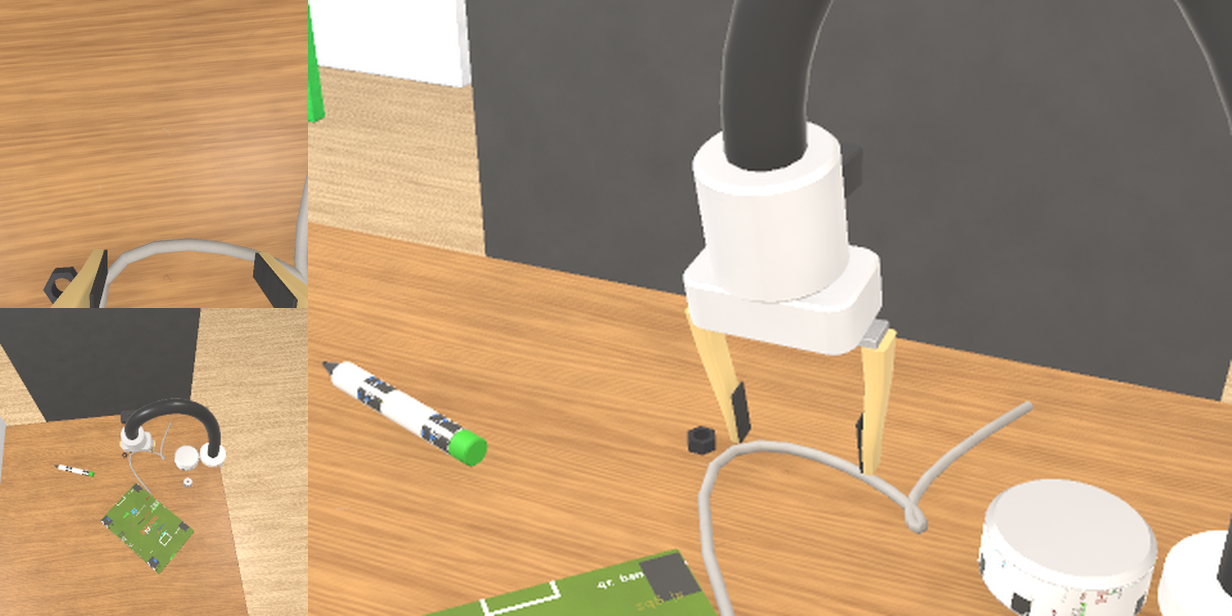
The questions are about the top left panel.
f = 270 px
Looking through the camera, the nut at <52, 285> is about 13 centimeters away.
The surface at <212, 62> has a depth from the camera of 16 centimeters.
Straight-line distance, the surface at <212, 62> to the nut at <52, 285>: 15 centimeters.
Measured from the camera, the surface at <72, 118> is 15 centimeters away.
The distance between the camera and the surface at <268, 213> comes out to 15 centimeters.
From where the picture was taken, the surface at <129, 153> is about 15 centimeters away.
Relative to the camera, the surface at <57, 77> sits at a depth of 15 centimeters.
